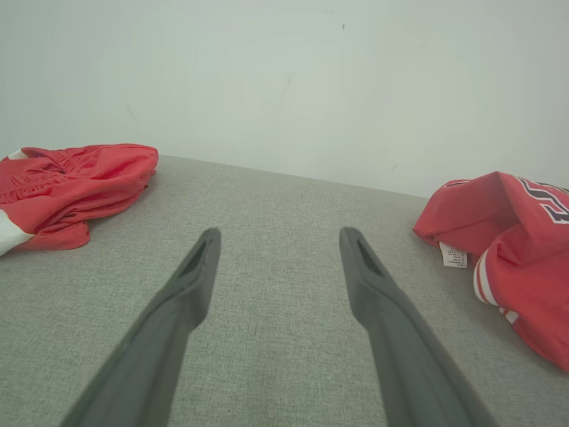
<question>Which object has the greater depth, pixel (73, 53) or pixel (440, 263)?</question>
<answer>pixel (73, 53)</answer>
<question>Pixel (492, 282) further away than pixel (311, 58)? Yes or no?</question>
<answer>No.</answer>
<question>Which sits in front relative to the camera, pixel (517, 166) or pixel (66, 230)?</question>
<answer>pixel (66, 230)</answer>
